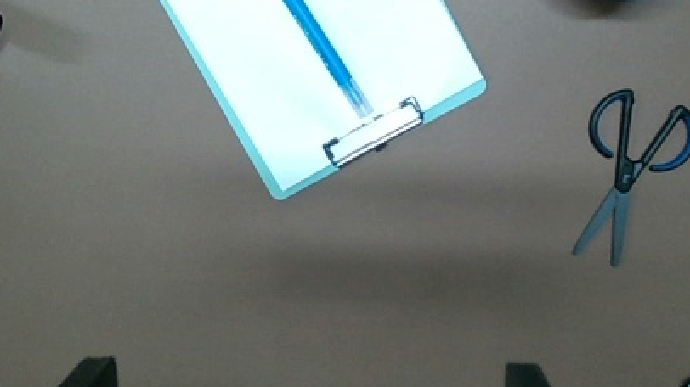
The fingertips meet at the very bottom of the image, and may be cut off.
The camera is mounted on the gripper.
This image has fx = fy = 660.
the blue marker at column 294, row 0 side relative to gripper (left/right)	left
fingertips to the blue marker along approach axis (m)	0.425
